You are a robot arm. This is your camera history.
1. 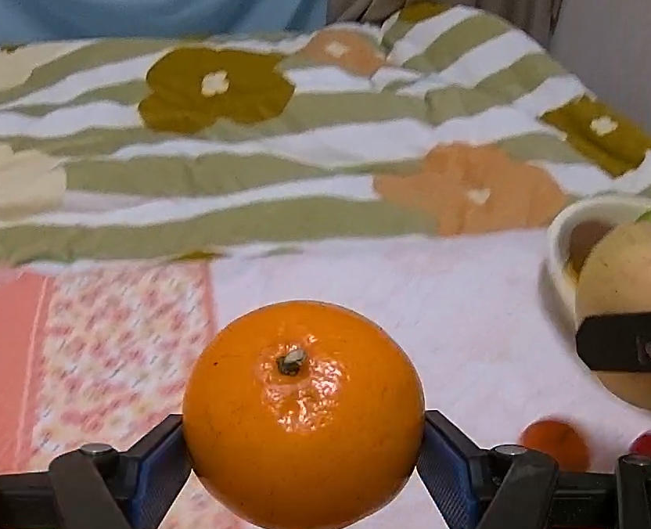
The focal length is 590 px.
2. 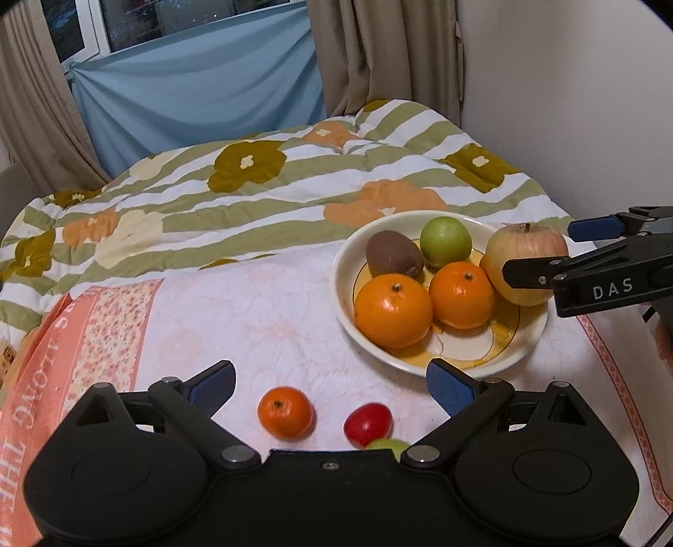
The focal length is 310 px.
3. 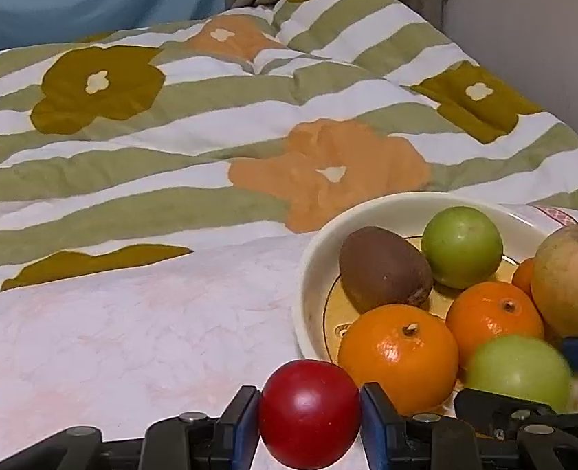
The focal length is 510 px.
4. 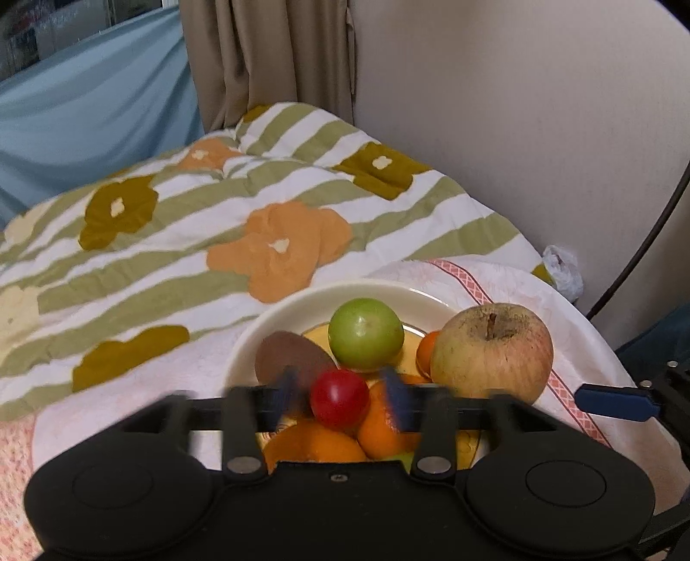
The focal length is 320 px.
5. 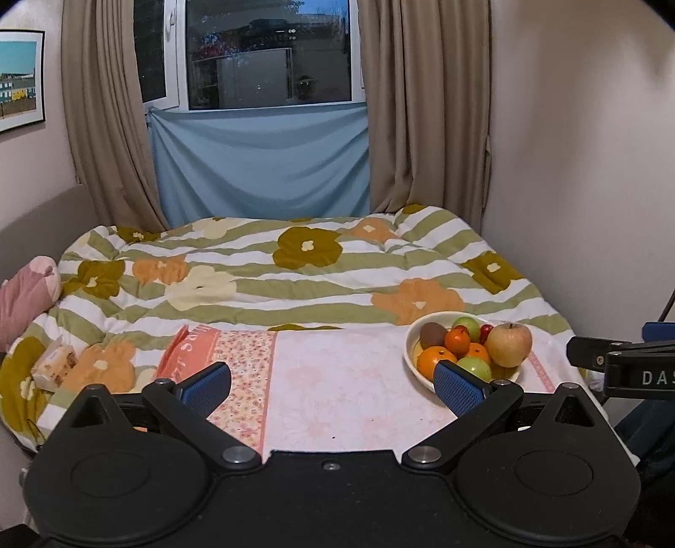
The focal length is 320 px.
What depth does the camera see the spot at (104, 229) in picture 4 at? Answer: 616 mm
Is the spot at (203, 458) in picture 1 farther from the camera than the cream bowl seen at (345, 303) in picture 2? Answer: no
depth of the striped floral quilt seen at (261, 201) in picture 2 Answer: 752 mm
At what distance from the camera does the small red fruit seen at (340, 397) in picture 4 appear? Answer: 158 mm
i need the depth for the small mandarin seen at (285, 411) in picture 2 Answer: 199 mm
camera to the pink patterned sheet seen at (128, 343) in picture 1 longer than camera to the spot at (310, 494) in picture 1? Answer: yes
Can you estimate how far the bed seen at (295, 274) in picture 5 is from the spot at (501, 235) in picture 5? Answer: 1051 mm
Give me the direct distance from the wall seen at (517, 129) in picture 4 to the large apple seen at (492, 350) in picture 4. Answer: 792 mm
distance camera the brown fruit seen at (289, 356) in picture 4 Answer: 202 mm
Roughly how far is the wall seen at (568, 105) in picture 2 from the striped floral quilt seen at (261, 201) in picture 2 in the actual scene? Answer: 952 mm
